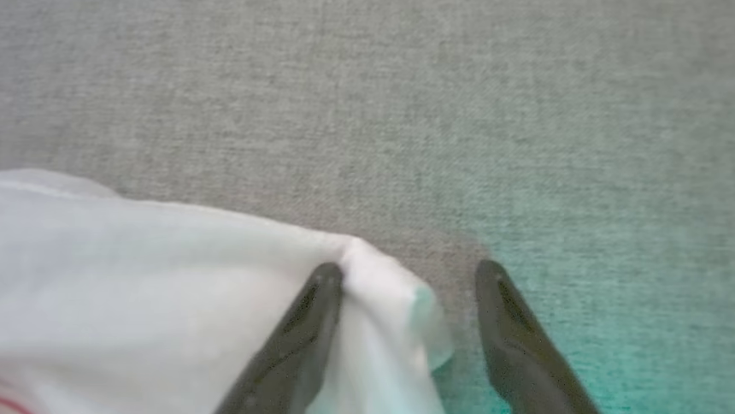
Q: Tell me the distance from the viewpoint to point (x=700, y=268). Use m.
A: 0.088 m from the camera.
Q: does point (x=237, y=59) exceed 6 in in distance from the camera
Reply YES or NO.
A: NO
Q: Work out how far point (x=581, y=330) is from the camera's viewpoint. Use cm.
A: 8.8 cm.
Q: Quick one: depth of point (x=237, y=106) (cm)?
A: Approximately 12.0 cm.
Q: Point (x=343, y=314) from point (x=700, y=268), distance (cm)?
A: I get 8.2 cm.
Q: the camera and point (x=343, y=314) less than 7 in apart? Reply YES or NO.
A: YES
